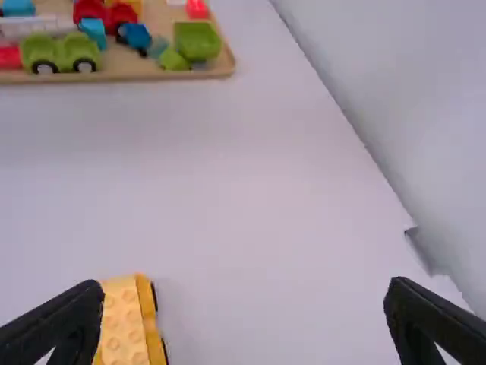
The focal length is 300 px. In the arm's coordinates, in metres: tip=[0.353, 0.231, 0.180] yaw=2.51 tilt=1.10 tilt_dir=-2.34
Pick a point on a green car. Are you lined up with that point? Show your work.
Green car: pixel (46, 55)
Going straight down, the gripper lands at: (187, 363)
Gap right in the image ≈ -0.224 m
Gap up in the image ≈ 0.338 m
Image right, in the arm's axes = (cos(yaw), sin(yaw)) = (cos(2.51), sin(2.51)) = (-0.807, 0.590)
Image up, in the arm's axes = (-sin(yaw), cos(yaw)) = (-0.590, -0.807)
Move = gap right × image right + gap up × image up = -0.224 × (-0.807, 0.590) + 0.338 × (-0.590, -0.807) = (-0.019, -0.405) m
Goal = tip + move = (0.353, 0.231) + (-0.019, -0.405) = (0.334, -0.174) m
Distance to move = √((-0.019)² + (-0.405)²) = 0.405 m
Lined up (within 0.02 m)? 0.405 ≥ 0.02, so no
